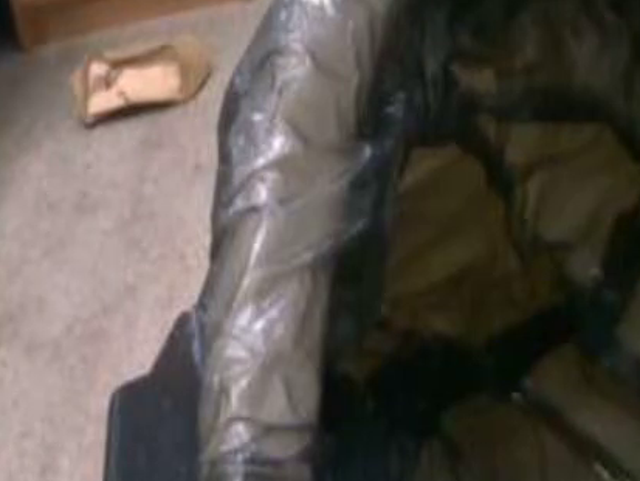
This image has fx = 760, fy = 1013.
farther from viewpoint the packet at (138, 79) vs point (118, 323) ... the packet at (138, 79)
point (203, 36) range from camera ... 115.7 centimetres
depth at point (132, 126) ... 100.6 centimetres
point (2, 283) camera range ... 81.1 centimetres
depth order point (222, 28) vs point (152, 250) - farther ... point (222, 28)
